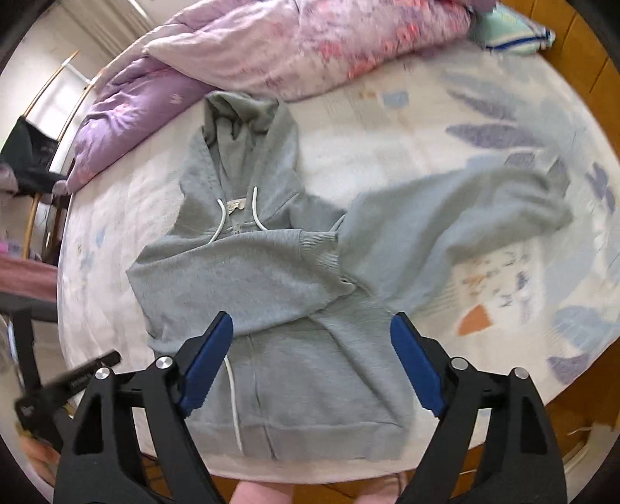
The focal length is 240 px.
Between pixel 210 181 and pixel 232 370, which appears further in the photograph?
pixel 210 181

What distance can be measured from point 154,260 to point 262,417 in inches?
13.52

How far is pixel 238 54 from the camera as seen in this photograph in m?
0.393

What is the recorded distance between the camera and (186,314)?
35.6cm

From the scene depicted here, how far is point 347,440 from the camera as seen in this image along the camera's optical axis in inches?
10.08

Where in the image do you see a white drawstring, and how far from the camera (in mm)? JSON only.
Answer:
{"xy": [232, 392], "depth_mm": 304}

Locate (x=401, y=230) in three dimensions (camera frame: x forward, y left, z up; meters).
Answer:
(0.313, -0.127, 0.030)

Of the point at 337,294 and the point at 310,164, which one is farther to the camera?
the point at 310,164

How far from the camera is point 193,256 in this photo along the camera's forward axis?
37.7 cm

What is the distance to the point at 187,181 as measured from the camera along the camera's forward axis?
1.280 feet

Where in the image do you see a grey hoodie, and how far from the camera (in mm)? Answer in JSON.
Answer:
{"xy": [240, 271], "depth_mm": 352}

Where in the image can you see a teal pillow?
[511,35]

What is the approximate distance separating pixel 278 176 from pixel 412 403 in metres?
0.395

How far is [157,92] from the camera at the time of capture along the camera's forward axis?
0.467m

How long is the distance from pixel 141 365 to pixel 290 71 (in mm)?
690

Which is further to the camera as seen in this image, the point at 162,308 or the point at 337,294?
the point at 162,308

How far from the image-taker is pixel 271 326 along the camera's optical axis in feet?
1.044

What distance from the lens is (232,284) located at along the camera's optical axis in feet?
1.149

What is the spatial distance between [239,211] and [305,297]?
0.182m

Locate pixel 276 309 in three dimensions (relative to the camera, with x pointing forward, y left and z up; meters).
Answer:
(0.324, 0.047, -0.079)
